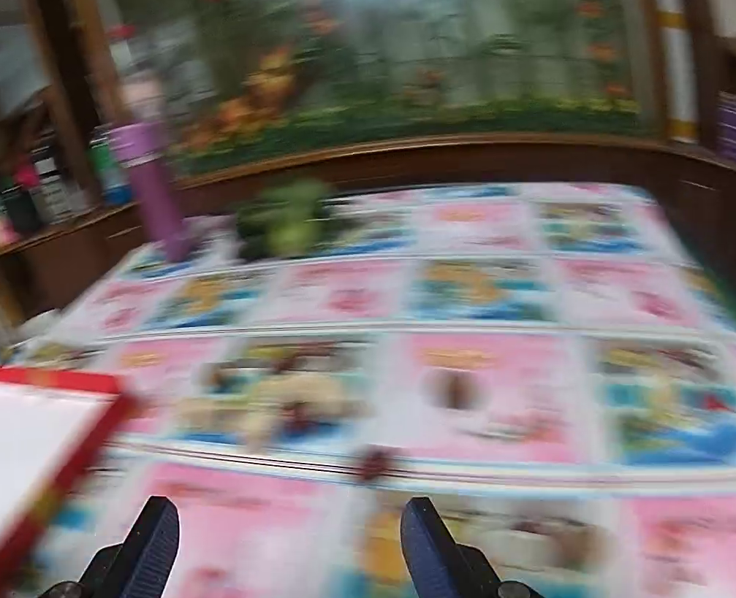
Measured from the camera, the farther of the point at x=656, y=542 and the point at x=55, y=248 is the point at x=55, y=248.
In this image, the depth of the point at x=185, y=60 is roughly 130 cm.
The estimated depth of the point at x=448, y=150 from the camera is 128 cm.
From where the picture was taken, the point at x=540, y=476 is about 22 cm away.
The image puts the point at x=604, y=537 at a depth of 18 cm.
Looking through the camera, the point at x=390, y=517 is about 21 cm away.
